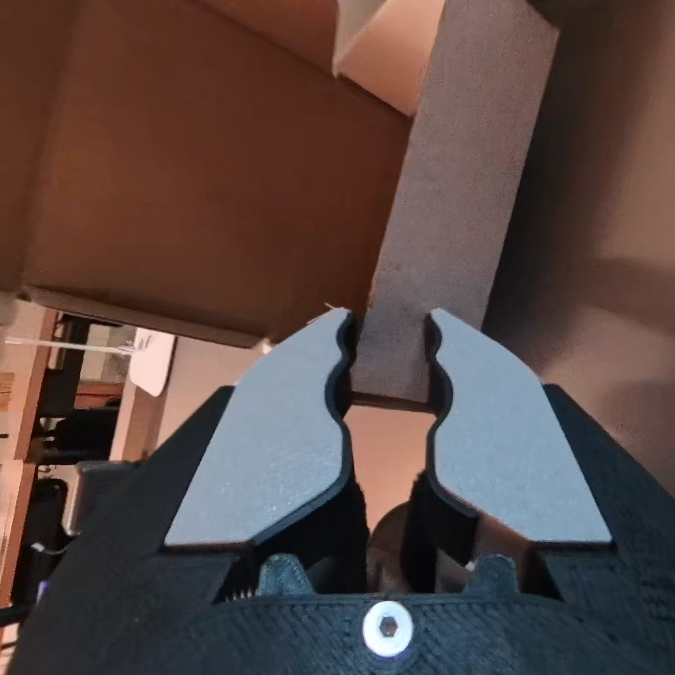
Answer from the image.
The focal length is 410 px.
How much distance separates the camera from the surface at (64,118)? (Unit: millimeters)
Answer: around 181 mm
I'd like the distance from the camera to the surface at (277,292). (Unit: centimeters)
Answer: around 20.3 cm
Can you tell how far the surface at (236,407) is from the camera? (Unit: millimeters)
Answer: around 91 mm
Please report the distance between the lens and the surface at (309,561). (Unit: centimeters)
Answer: around 7.3 cm
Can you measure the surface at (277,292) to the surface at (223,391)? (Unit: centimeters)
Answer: around 11.2 cm
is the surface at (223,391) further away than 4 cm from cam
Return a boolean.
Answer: true
